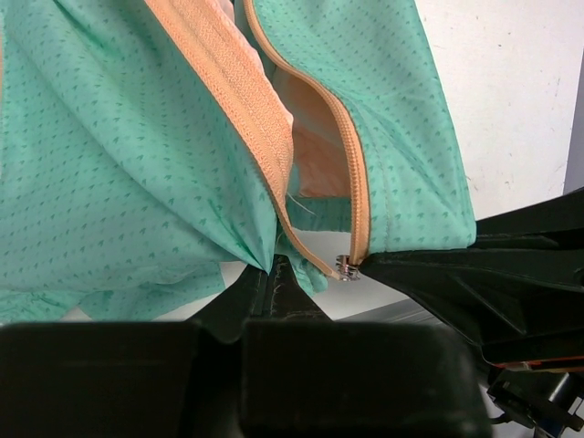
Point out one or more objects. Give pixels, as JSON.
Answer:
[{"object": "small metal zipper slider", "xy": [346, 266]}]

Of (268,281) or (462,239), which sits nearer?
(268,281)

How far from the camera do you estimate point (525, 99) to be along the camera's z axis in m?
0.474

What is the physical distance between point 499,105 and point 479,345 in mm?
391

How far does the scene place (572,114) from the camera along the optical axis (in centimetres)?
53.4

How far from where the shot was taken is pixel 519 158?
1.613ft

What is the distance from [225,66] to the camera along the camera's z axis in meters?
0.136

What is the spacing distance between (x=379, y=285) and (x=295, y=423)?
40.4 centimetres

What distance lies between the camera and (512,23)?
0.435m

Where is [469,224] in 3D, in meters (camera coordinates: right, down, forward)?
(0.076, 0.001, 0.146)

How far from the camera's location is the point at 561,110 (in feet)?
1.702

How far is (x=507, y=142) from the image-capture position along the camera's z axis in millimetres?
474

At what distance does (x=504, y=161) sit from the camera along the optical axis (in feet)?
1.569

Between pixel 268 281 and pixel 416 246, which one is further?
pixel 416 246

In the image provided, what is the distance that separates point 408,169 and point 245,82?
0.245 feet

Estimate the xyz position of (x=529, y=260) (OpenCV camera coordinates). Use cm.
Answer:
(9.4, 1.5, 13.6)

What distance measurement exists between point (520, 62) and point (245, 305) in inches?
20.90

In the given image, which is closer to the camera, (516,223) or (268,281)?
(268,281)
